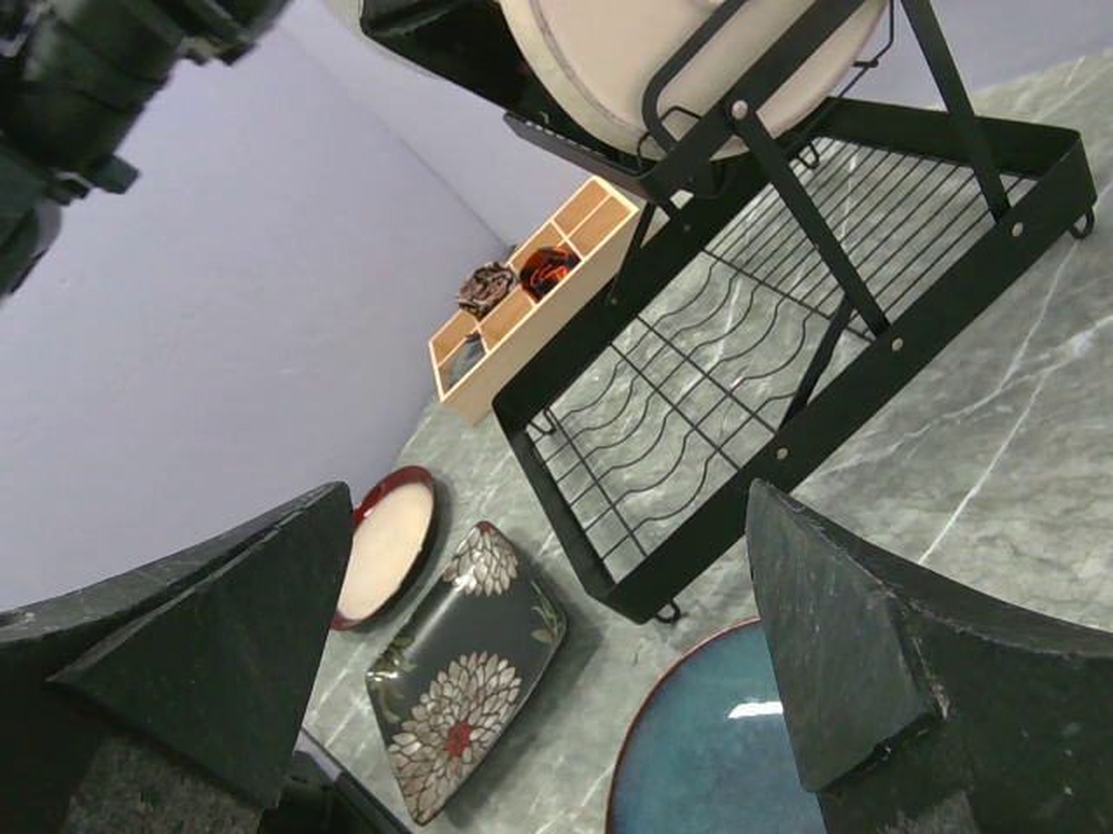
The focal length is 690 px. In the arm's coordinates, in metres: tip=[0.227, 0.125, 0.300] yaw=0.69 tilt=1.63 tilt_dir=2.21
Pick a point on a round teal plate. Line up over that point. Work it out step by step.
Round teal plate: at (705, 760)
Spot straight below the gripper: (993, 801)
Error right in the picture ≈ -0.138 m
Error up in the picture ≈ 0.040 m
Picture right, in the arm's axes = (cos(yaw), sin(yaw)) = (cos(0.69), sin(0.69)) = (0.771, 0.637)
Picture up, in the arm's axes = (-sin(yaw), cos(yaw)) = (-0.637, 0.771)
Move = error right × picture right + error up × picture up = -0.138 × (0.771, 0.637) + 0.040 × (-0.637, 0.771) = (-0.132, -0.057) m
New position = tip + move = (0.227, 0.125) + (-0.132, -0.057) = (0.095, 0.068) m
Distance to move = √((-0.132)² + (-0.057)²) = 0.144 m
Lined up before moving (within 0.02 m)? 0.144 ≥ 0.02, so no
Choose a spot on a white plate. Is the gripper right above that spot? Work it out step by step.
White plate: at (593, 51)
Spot straight below the gripper: (993, 801)
Error right in the picture ≈ 0.022 m (as if seen from straight overhead; perspective puts the point's pixel left of the landing spot)
Error up in the picture ≈ 0.227 m
Picture right, in the arm's axes = (cos(yaw), sin(yaw)) = (cos(0.69), sin(0.69)) = (0.771, 0.637)
Picture up, in the arm's axes = (-sin(yaw), cos(yaw)) = (-0.637, 0.771)
Move = error right × picture right + error up × picture up = 0.022 × (0.771, 0.637) + 0.227 × (-0.637, 0.771) = (-0.128, 0.189) m
New position = tip + move = (0.227, 0.125) + (-0.128, 0.189) = (0.099, 0.314) m
Distance to move = √((-0.128)² + 0.189²) = 0.228 m
Lined up (within 0.02 m)? 0.228 ≥ 0.02, so no
